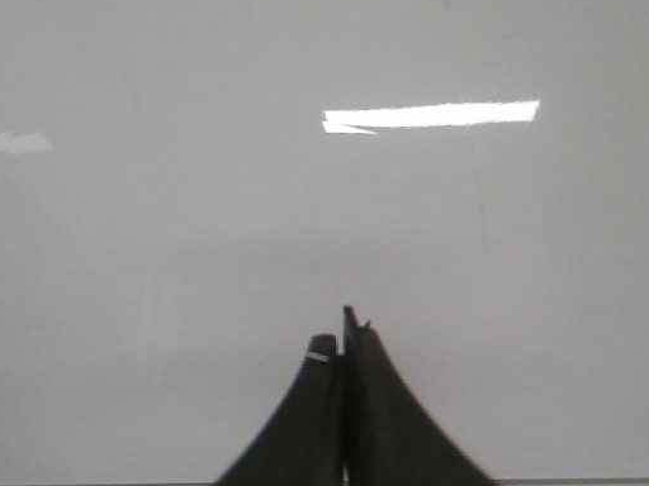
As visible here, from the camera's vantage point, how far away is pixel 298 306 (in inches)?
13.71

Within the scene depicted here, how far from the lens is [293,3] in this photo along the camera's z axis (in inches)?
13.23

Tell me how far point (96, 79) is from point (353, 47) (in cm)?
14.5

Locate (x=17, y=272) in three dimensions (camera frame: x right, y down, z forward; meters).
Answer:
(-0.176, 0.017, 0.366)

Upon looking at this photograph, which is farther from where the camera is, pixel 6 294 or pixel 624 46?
pixel 6 294

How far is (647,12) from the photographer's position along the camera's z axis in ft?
1.049

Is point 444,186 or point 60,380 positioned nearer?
point 444,186

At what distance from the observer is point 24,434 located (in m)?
0.382

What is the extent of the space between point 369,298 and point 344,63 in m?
0.129

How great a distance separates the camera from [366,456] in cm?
7.7

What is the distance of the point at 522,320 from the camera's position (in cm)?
33.6

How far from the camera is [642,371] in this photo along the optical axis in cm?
33.2

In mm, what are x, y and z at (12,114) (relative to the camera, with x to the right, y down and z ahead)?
(-177, -73, 357)

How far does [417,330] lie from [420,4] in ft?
0.579

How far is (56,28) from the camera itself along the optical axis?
1.151 ft

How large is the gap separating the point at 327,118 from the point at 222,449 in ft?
0.651

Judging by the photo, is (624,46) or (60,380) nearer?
(624,46)

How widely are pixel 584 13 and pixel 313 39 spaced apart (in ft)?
0.472

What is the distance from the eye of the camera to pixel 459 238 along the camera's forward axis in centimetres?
33.5

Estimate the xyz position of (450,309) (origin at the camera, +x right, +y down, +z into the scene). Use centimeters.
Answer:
(6.8, 3.6, 33.9)

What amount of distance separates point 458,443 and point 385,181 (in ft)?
0.484
